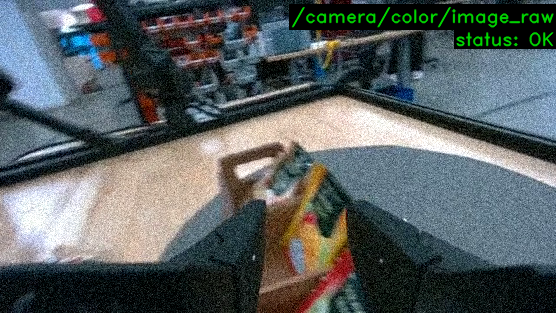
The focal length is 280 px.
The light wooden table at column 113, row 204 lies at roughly 0.37 m from the camera.
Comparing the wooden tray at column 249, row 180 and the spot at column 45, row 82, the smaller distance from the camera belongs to the wooden tray at column 249, row 180.
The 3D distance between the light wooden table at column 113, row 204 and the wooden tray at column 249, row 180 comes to 0.21 m.
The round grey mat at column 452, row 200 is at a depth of 0.27 m.
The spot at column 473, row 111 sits 2.39 m from the camera.
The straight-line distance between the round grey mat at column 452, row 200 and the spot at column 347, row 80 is 0.44 m.
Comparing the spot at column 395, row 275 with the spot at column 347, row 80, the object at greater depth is the spot at column 347, row 80.
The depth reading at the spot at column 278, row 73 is 2.35 m.
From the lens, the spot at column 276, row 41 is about 2.06 m away.
